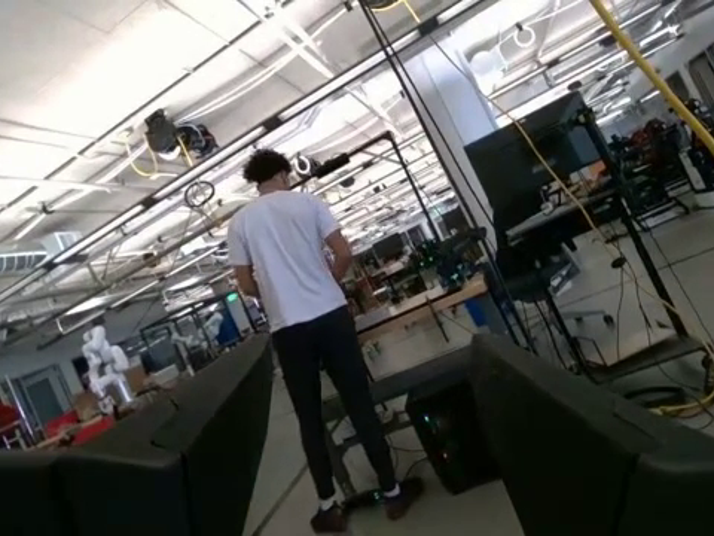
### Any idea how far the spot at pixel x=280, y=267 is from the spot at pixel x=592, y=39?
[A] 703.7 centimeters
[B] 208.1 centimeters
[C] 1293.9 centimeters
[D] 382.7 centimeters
D

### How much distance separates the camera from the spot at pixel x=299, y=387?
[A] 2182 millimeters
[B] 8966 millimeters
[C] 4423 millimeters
A

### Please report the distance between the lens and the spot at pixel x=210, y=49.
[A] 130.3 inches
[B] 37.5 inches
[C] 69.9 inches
A

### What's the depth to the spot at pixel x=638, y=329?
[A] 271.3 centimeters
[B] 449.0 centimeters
A

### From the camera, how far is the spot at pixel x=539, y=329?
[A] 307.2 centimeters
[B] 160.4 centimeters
A

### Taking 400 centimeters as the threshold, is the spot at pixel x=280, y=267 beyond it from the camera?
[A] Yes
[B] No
B

